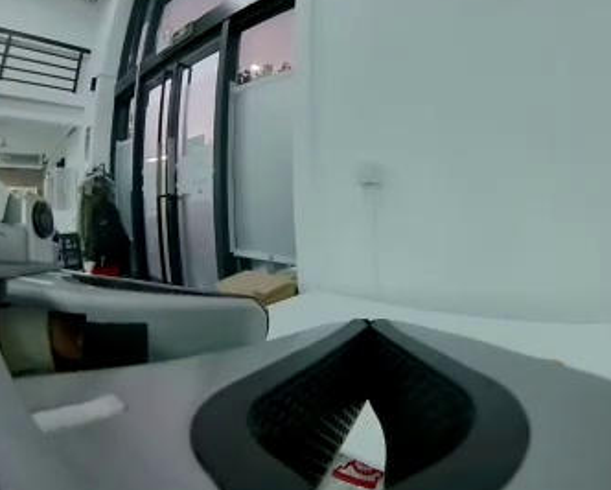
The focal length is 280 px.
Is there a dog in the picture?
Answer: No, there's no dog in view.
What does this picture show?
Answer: A dark gripper with ridged fingers is in the foreground of a white-walled room, with tall dark-framed glass doors, a cardboard box and hanging clothes behind it.
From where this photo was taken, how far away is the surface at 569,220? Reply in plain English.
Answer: Estimated at 23.0 inches.
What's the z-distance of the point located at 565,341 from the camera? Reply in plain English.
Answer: I'd say 19.3 inches.
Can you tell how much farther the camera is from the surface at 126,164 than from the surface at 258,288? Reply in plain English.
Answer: Something like 75.1 inches.
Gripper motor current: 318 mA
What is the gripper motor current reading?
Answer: 318 mA
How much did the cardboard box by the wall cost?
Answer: Can't tell from the photo.
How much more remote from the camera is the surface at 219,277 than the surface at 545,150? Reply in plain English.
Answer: Just about 57.8 inches.
